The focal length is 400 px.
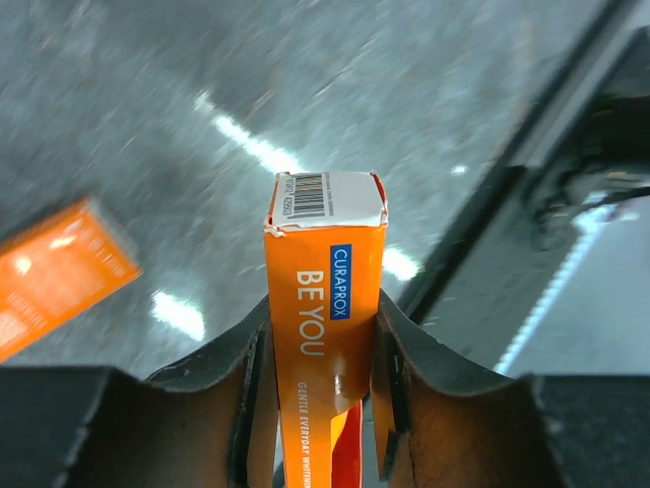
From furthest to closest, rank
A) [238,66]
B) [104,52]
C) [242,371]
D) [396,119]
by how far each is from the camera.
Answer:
[396,119], [238,66], [104,52], [242,371]

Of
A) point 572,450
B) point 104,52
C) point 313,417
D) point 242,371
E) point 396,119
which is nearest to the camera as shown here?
point 572,450

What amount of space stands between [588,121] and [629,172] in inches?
2.14

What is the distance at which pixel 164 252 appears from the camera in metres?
0.217

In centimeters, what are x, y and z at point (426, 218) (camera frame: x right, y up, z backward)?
(7.1, 2.0, -29.7)

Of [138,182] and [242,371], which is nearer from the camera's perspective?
[242,371]

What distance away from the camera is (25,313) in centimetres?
16.6

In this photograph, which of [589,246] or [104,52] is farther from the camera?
[589,246]

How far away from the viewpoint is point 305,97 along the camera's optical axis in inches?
9.13

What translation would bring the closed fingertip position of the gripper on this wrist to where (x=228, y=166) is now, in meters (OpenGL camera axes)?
(-0.056, 0.063, -0.072)

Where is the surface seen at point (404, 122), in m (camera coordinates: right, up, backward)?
(0.050, 0.083, -0.268)

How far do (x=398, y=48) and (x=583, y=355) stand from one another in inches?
15.84

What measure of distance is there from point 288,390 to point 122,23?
0.595 ft

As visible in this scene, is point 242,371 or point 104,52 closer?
point 242,371

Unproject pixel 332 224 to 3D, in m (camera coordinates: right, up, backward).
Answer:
(0.000, 0.005, -0.096)

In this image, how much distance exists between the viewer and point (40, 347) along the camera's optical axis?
0.659 feet

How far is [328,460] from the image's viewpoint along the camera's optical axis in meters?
0.138

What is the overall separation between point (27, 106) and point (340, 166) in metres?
0.162

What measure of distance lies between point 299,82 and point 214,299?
13.6 cm

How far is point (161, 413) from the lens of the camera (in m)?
0.043

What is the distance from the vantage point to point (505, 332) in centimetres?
37.0

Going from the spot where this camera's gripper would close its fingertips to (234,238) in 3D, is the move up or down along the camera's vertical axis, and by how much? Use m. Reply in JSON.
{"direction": "up", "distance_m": 0.023}

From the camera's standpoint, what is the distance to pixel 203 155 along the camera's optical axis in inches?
8.44

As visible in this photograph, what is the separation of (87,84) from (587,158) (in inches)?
14.77

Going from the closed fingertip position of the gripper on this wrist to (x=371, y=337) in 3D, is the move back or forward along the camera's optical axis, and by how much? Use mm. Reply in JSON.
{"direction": "back", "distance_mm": 38}

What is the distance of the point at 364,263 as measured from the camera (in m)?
0.102

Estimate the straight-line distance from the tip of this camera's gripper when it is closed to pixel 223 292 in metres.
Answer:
0.110
